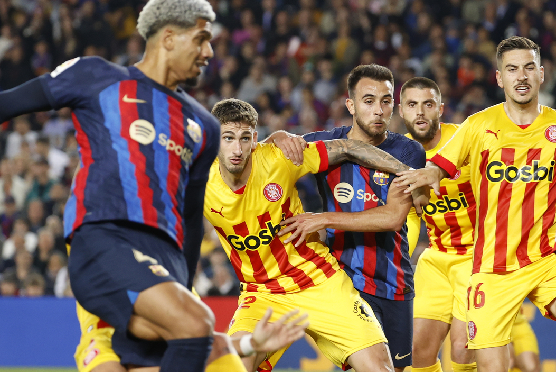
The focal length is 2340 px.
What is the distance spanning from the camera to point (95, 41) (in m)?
42.2

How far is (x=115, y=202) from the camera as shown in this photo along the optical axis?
9349 millimetres

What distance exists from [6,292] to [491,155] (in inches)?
827

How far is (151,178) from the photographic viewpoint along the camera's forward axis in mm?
9477

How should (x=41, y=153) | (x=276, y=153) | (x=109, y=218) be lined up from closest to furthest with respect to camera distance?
(x=109, y=218) < (x=276, y=153) < (x=41, y=153)

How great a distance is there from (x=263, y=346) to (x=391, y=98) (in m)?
4.83

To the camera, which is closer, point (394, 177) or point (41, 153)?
point (394, 177)

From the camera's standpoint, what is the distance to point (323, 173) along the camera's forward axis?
14367 mm

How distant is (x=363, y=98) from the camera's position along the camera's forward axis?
1434 centimetres

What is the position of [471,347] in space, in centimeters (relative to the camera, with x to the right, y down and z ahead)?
(114, 95, 1384)

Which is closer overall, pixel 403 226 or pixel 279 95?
pixel 403 226

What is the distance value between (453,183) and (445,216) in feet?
1.31

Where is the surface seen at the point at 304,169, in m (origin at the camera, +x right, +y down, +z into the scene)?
(0.16, -0.10, 13.90)

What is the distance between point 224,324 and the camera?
102ft

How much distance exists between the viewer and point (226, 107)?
45.1 ft

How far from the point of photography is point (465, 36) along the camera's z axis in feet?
129

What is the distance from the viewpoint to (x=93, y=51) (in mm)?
42276

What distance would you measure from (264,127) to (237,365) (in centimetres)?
2710

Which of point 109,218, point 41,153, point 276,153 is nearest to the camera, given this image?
point 109,218

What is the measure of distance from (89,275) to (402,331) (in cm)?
543

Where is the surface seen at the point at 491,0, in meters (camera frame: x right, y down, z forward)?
(3.67, -3.18, 40.25)

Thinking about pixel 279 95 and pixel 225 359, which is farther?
pixel 279 95

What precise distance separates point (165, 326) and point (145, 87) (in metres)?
1.13
